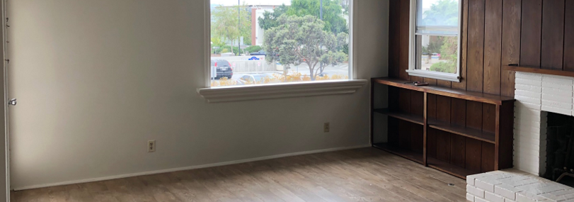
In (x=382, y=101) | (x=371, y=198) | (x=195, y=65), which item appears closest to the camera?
(x=371, y=198)

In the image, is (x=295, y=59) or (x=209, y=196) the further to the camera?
(x=295, y=59)

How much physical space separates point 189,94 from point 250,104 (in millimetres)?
598

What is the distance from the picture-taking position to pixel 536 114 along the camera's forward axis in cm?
413

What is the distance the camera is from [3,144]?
2068 millimetres

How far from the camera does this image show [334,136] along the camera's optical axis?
5.79 meters

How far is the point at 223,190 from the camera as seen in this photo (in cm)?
440

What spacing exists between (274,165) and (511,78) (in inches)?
85.7

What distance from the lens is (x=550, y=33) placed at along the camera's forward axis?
405 cm

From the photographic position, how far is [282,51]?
543 cm

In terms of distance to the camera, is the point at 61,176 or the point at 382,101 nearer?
the point at 61,176

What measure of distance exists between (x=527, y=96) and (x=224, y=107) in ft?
8.42

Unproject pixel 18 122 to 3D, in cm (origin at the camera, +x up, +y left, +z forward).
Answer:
(-17, 206, 439)

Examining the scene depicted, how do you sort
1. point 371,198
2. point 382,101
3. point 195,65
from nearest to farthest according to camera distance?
1. point 371,198
2. point 195,65
3. point 382,101

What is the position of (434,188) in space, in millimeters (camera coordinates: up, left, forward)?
(-687, -1152, 4384)

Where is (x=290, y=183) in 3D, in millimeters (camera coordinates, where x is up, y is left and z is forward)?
(-669, -29, 4590)

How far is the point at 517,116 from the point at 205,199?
245cm

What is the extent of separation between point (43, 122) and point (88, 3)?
3.30ft

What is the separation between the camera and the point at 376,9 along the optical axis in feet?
18.9

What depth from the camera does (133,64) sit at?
4.72m

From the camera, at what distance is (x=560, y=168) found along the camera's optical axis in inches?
166

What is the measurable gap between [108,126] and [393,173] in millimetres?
2439

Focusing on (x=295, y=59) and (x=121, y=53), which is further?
(x=295, y=59)
